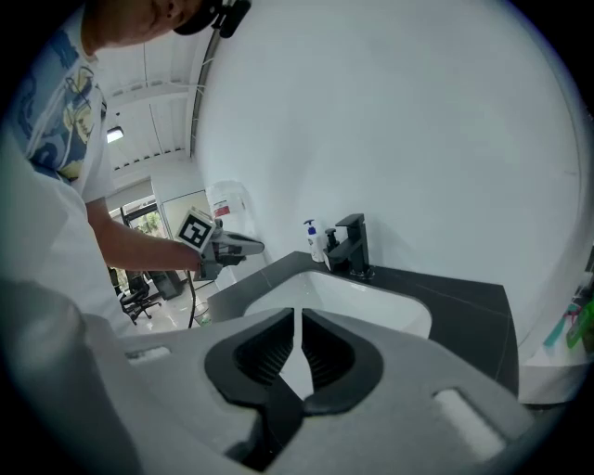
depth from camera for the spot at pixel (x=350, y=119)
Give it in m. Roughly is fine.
0.30 metres from the camera.
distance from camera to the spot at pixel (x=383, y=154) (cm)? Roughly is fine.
Looks like 29 centimetres.
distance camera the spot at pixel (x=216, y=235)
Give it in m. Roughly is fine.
Around 0.28 metres.
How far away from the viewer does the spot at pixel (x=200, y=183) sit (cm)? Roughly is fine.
Around 262 centimetres.
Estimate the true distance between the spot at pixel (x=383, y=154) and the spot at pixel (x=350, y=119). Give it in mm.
That's roughly 137 millimetres.
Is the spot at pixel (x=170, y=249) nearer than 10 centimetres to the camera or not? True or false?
false
